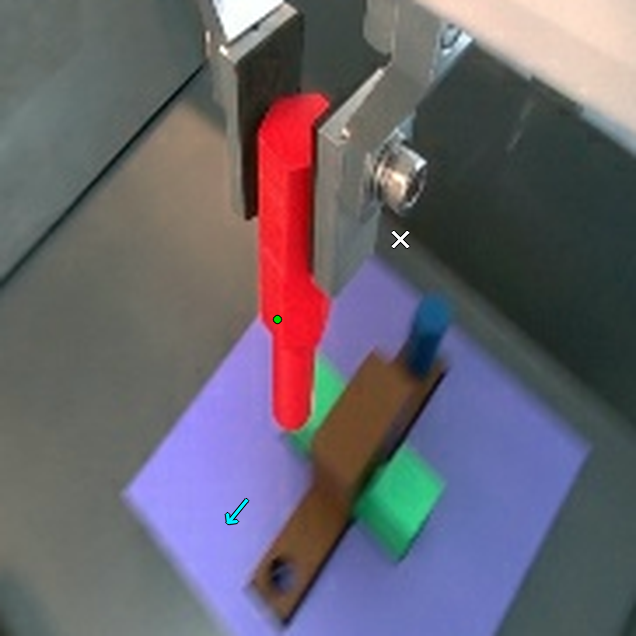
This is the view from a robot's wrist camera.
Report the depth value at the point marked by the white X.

~51.9cm

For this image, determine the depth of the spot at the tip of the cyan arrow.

~36.9cm

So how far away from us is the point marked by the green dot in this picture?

~16.5cm

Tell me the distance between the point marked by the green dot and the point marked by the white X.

~36.8cm

